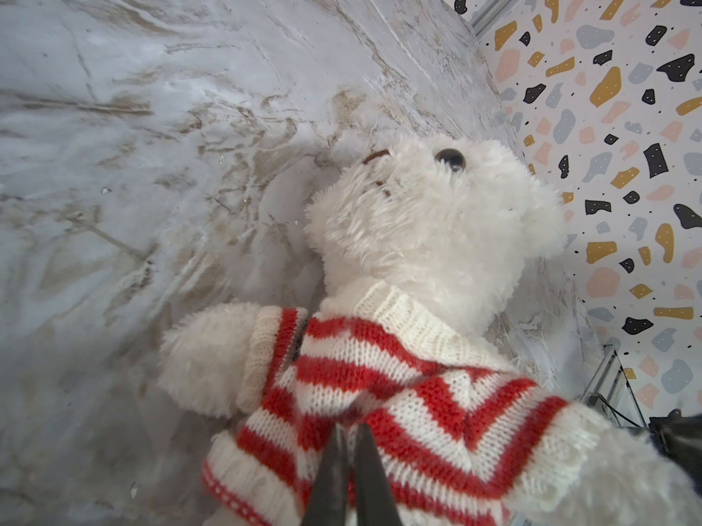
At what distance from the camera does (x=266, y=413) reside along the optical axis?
106 millimetres

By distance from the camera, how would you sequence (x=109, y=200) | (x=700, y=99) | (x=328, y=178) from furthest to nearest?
(x=700, y=99)
(x=328, y=178)
(x=109, y=200)

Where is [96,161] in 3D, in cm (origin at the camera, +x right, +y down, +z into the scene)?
(-12.4, -4.6, 14.6)

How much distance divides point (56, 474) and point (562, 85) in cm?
86.7

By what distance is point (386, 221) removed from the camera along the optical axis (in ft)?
0.42

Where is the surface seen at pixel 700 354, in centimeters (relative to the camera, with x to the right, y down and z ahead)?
(62.8, 15.4, 52.6)

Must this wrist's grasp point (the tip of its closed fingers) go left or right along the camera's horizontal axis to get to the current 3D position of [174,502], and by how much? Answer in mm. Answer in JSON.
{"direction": "left", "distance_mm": 74}

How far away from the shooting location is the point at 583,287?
2.076 feet

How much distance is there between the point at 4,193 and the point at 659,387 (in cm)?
89.6

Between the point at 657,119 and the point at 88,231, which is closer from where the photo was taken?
the point at 88,231

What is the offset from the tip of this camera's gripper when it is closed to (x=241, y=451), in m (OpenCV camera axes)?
(-0.038, 0.008, 0.011)

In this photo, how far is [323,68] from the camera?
28.5 centimetres

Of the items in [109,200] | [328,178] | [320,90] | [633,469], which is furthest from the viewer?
[320,90]

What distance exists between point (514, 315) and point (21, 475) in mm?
423

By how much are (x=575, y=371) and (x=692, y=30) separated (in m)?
0.57

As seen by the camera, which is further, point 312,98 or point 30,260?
point 312,98

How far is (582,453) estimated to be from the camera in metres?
0.09

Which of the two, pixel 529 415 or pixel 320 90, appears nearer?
pixel 529 415

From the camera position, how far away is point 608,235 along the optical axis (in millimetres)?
601

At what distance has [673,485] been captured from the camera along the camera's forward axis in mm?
90

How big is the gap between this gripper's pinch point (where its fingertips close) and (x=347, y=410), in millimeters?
10

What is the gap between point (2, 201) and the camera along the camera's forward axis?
121 mm

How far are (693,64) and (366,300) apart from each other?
0.77 metres

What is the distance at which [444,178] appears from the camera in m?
0.14

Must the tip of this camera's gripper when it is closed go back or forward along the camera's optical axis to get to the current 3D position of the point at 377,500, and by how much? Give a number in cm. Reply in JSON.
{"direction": "back", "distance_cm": 2.9}

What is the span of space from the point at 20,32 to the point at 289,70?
0.16 metres

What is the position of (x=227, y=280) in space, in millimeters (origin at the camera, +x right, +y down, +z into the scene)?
(-69, 10, 166)
